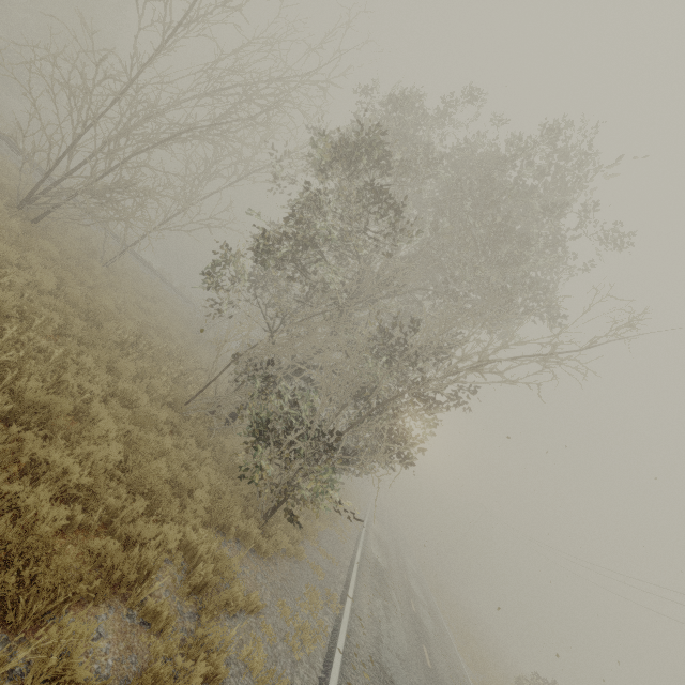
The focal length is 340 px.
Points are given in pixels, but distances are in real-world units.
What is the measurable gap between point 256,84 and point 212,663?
17565 mm

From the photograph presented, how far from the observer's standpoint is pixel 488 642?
32938 mm

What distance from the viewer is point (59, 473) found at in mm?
4711

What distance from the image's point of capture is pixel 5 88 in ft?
107

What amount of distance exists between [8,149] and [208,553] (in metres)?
24.3

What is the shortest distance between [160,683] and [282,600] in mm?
4174

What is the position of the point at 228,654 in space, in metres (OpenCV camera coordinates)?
(-1.63, 4.46, 4.89)

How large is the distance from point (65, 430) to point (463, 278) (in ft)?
36.9

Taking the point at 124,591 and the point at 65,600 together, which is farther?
the point at 124,591

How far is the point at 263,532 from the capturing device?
9602 mm

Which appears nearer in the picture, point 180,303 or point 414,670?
point 414,670

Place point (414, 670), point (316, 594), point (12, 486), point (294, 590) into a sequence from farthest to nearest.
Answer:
point (414, 670)
point (316, 594)
point (294, 590)
point (12, 486)

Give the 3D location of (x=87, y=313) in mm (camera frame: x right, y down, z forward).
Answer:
(-8117, -936, 10891)

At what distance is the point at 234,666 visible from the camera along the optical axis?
504cm

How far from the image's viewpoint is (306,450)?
9000 mm

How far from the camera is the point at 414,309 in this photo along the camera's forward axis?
17.4 metres

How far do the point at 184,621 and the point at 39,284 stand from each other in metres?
8.91

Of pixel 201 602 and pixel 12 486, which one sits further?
pixel 201 602

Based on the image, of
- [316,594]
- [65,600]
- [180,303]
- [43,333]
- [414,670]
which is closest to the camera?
[65,600]

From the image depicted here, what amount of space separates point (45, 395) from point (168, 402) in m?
4.48

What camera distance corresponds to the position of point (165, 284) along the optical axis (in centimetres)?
3356

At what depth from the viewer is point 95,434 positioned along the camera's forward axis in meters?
5.91

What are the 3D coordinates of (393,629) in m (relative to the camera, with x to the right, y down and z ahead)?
(1.73, 9.75, 11.62)
